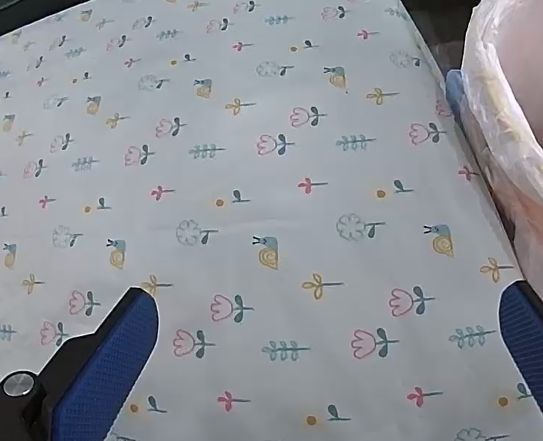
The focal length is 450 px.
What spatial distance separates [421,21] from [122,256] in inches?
33.90

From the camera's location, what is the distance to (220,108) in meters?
0.306

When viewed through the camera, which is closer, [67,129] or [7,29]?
[67,129]

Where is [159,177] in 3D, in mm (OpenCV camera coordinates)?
(-74, -27, 292)

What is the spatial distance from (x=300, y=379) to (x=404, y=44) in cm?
23.9

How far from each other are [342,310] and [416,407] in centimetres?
6.5

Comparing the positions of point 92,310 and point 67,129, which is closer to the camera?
point 92,310

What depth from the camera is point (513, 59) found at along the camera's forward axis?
0.318 m

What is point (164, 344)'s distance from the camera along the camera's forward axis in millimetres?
243

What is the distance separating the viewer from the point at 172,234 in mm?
271

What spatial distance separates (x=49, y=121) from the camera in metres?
0.339

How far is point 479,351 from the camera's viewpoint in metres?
0.208

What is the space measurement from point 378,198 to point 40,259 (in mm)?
227

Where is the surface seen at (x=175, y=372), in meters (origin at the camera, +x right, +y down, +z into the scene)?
(-0.053, 0.084, 0.235)

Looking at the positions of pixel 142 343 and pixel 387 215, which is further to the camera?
pixel 387 215

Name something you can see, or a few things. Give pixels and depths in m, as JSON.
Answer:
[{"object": "flower-print tablecloth", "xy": [206, 197], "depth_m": 0.278}]

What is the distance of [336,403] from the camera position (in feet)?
0.701

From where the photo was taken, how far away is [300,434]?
0.690 feet
